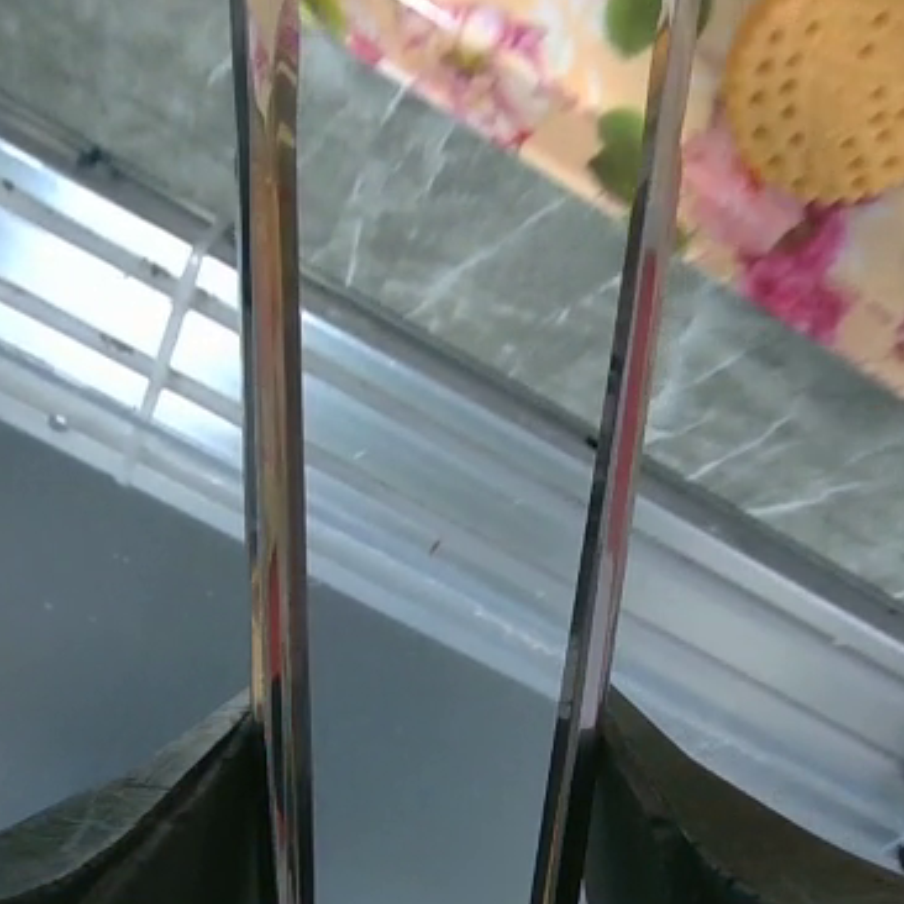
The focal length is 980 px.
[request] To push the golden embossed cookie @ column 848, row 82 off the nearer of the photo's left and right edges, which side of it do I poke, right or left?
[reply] left
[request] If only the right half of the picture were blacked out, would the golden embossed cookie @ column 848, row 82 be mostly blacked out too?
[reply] yes
